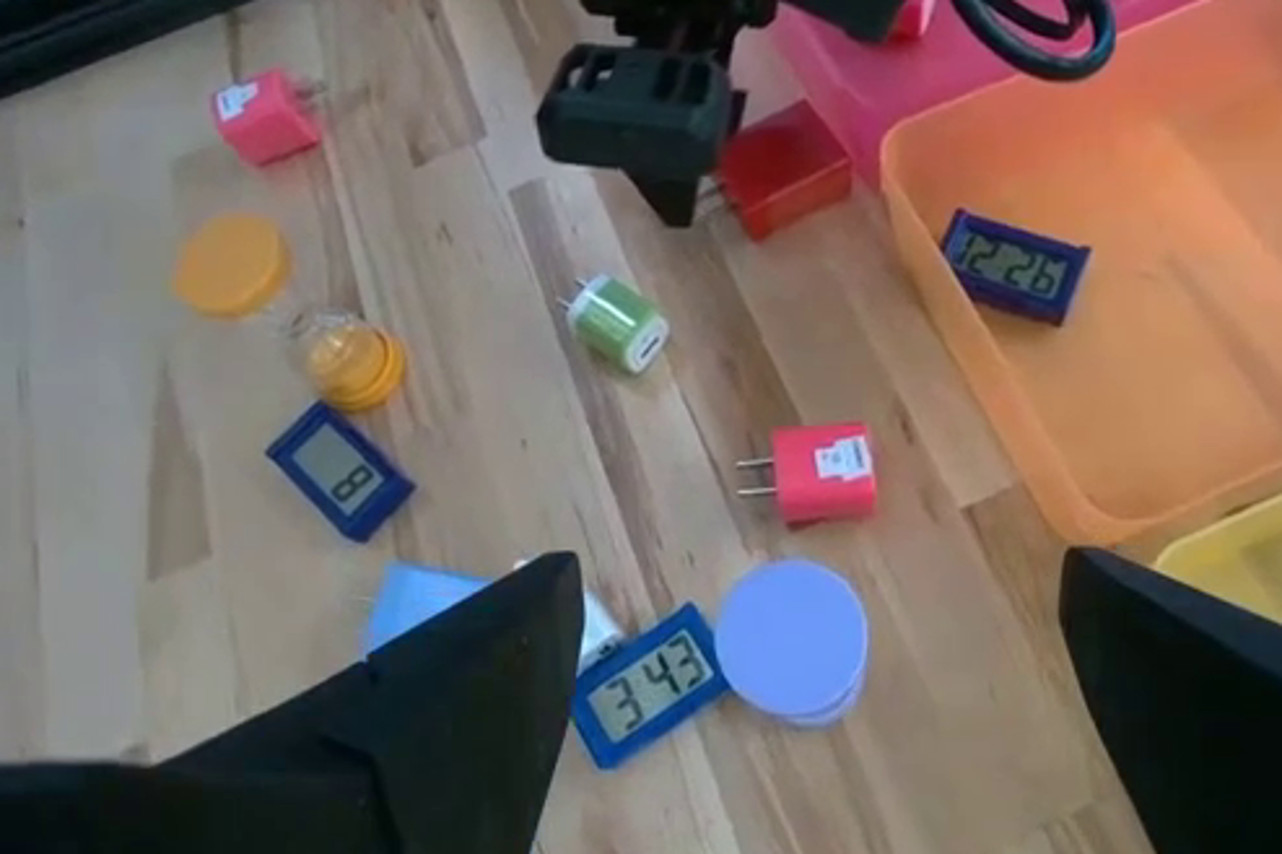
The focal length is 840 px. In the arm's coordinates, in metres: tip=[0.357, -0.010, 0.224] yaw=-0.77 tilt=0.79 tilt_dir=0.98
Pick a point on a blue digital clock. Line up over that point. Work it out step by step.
Blue digital clock: at (1015, 268)
Where the gripper would land: (895, 730)
Offset right in the image ≈ 0.065 m
Offset up in the image ≈ 0.190 m
Image right, in the arm's axes = (cos(yaw), sin(yaw)) = (cos(-0.77), sin(-0.77)) = (0.718, -0.696)
Image up, in the arm's axes = (-sin(yaw), cos(yaw)) = (0.696, 0.718)
Move = offset right × image right + offset up × image up = 0.065 × (0.718, -0.696) + 0.190 × (0.696, 0.718) = (0.179, 0.091) m
Target = tip + move = (0.357, -0.010) + (0.179, 0.091) = (0.536, 0.081) m
Length of the move = √(0.179² + 0.091²) = 0.201 m
Lined up before the move (within 0.02 m)? 0.201 ≥ 0.02, so no
